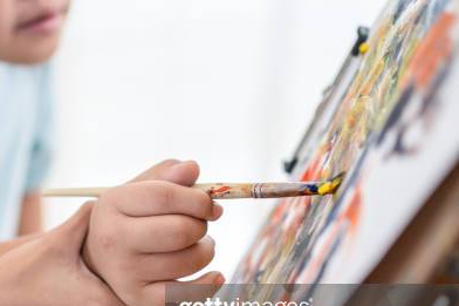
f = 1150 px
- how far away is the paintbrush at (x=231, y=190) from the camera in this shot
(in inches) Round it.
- Somewhere near 28 inches.
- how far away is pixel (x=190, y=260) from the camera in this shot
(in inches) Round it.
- Somewhere near 29 inches.
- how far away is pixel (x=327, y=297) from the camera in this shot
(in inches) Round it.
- Somewhere near 24 inches.
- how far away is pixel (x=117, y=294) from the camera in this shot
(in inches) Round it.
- Somewhere near 30 inches.
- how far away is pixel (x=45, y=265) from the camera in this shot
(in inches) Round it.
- Somewhere near 30 inches.
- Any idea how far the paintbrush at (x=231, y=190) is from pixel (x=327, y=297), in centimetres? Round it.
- approx 13 centimetres
